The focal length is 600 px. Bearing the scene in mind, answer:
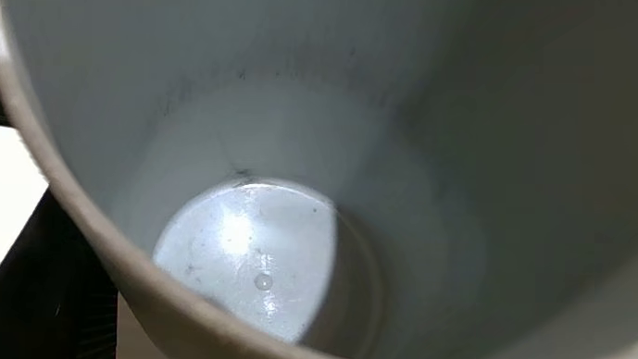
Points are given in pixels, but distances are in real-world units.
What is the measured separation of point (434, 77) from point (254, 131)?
47 mm

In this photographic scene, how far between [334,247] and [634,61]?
0.092m

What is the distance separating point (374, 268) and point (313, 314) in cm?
1.9

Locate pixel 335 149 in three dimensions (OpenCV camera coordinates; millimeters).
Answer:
(3, -7, 147)

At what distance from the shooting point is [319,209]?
163 mm

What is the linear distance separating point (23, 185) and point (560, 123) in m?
0.145

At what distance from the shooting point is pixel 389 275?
0.480 ft

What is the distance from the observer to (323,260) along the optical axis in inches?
6.27

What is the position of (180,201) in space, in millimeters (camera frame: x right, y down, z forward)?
(-36, 6, 153)

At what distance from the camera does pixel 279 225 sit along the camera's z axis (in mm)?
162

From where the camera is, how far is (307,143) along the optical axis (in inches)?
5.83

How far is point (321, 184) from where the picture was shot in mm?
159

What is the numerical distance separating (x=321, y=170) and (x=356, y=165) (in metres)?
0.012

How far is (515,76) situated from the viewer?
0.335 ft

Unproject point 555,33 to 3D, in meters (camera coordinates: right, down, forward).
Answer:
(0.034, -0.022, 0.093)

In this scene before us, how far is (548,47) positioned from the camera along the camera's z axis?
9.5 centimetres

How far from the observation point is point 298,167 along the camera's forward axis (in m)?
0.157
